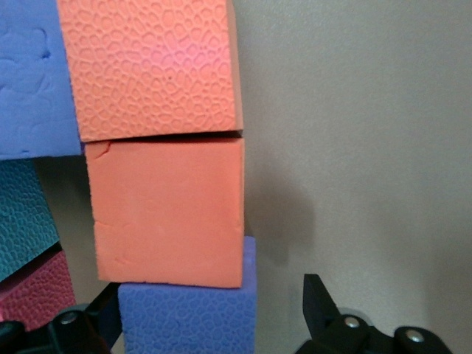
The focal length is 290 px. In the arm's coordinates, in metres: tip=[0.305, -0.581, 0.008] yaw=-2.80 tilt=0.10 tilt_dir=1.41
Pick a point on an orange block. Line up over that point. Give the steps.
Orange block: at (167, 195)
Going straight down, the gripper lands at: (220, 288)
Error right in the image ≈ -0.014 m
Error up in the image ≈ 0.064 m
Image right, in the arm's axes = (cos(yaw), sin(yaw)) = (cos(-2.80), sin(-2.80)) = (-0.942, -0.335)
Image up, in the arm's axes = (-sin(yaw), cos(yaw)) = (0.335, -0.942)
Move = error right × image right + error up × image up = -0.014 × (-0.942, -0.335) + 0.064 × (0.335, -0.942) = (0.035, -0.056) m
Goal = tip + move = (0.305, -0.581) + (0.035, -0.056) = (0.340, -0.637) m
Distance to move = √(0.035² + (-0.056)²) = 0.066 m
Lined up before the move (within 0.02 m)? 0.066 ≥ 0.02, so no
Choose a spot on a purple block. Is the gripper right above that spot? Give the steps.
Purple block: at (167, 318)
Going straight down, the gripper lands at: (220, 288)
Error right in the image ≈ -0.018 m
Error up in the image ≈ 0.010 m (as if seen from straight overhead; perspective puts the point's pixel below the landing spot)
Image right, in the arm's axes = (cos(yaw), sin(yaw)) = (cos(-2.80), sin(-2.80)) = (-0.942, -0.335)
Image up, in the arm's axes = (-sin(yaw), cos(yaw)) = (0.335, -0.942)
Move = error right × image right + error up × image up = -0.018 × (-0.942, -0.335) + 0.010 × (0.335, -0.942) = (0.020, -0.003) m
Goal = tip + move = (0.305, -0.581) + (0.020, -0.003) = (0.325, -0.584) m
Distance to move = √(0.020² + (-0.003)²) = 0.02022 m
Lined up (within 0.02 m)? 0.02022 ≥ 0.02, so no
